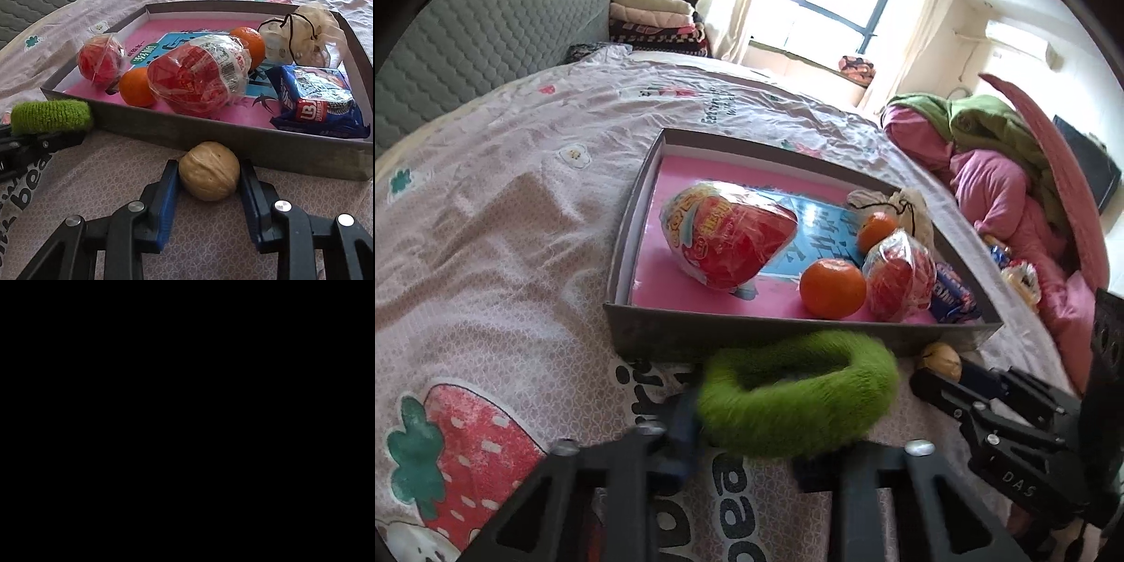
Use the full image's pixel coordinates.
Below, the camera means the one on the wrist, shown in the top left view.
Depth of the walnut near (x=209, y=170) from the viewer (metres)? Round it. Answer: I'd estimate 0.10 m.
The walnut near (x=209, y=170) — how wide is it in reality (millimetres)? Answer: Around 32 mm, I'd say.
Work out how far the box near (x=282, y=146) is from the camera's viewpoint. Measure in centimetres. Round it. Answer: 11 cm or so.
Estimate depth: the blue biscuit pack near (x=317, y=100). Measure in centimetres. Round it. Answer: 12 cm.
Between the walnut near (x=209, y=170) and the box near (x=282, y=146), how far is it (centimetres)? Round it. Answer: 4 cm
